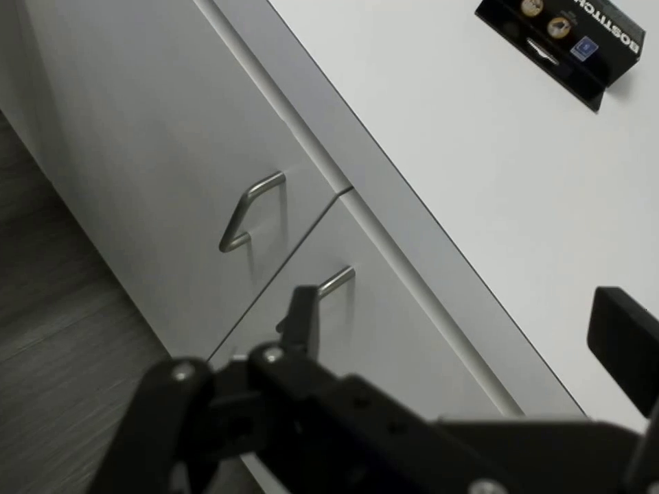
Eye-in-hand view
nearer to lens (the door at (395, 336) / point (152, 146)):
door at (395, 336)
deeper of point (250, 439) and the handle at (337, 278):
handle at (337, 278)
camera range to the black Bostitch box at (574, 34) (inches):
14
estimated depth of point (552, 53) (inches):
14
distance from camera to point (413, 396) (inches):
14
